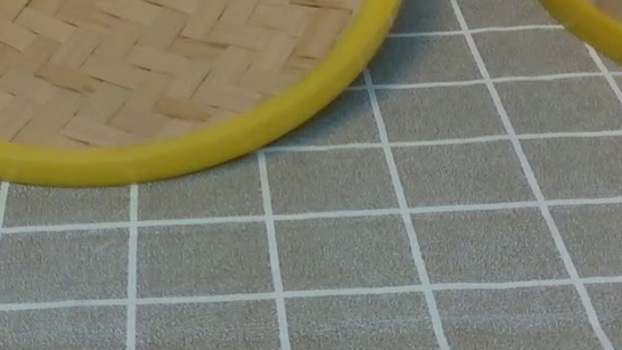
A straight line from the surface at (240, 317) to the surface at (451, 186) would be 0.100 m long.
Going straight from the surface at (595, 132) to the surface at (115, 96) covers 0.183 m.
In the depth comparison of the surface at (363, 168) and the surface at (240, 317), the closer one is the surface at (240, 317).
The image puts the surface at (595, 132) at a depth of 0.405 m.
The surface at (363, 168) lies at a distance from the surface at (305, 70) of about 0.048 m.
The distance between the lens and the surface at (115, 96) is 0.399 m.
